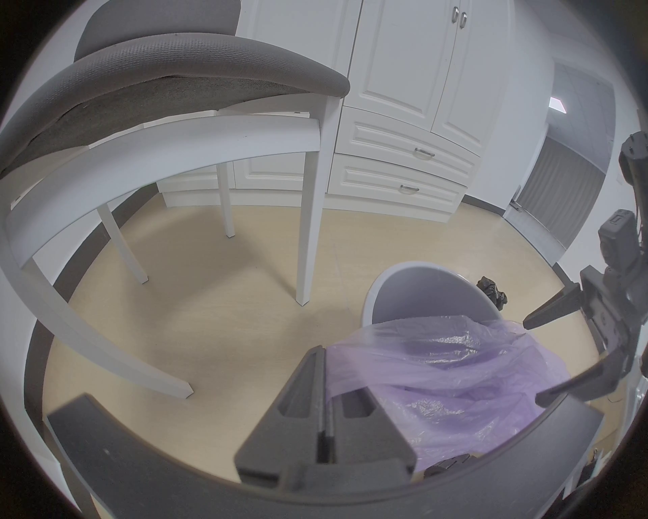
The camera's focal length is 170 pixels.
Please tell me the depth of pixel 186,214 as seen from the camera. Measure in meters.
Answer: 0.64
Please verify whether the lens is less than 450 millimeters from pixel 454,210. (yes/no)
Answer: No
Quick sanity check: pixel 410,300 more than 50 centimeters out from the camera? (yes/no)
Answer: No
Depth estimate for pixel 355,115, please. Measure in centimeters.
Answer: 52
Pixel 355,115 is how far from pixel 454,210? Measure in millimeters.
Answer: 801
